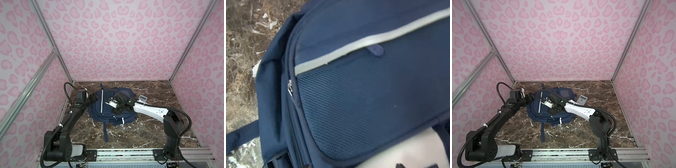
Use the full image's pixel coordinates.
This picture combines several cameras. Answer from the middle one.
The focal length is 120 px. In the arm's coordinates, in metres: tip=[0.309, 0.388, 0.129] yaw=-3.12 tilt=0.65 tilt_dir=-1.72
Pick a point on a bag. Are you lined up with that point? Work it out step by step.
Bag: at (387, 85)
Going straight down, the gripper lands at: (348, 153)
Gap right in the picture ≈ 0.043 m
Gap up in the picture ≈ 0.062 m
Picture right, in the arm's axes = (cos(yaw), sin(yaw)) = (cos(-3.12), sin(-3.12)) = (-1.000, -0.022)
Picture up, in the arm's axes = (-sin(yaw), cos(yaw)) = (0.022, -1.000)
Move = gap right * picture right + gap up * picture up = 0.043 * (-1.000, -0.022) + 0.062 * (0.022, -1.000) = (-0.042, -0.063) m
Target = tip + move = (0.309, 0.388) + (-0.042, -0.063) = (0.267, 0.325) m
Length of the move = sqrt((-0.042)^2 + (-0.063)^2) = 0.076 m
Lined up (within 0.02 m)? 0.076 >= 0.02, so no
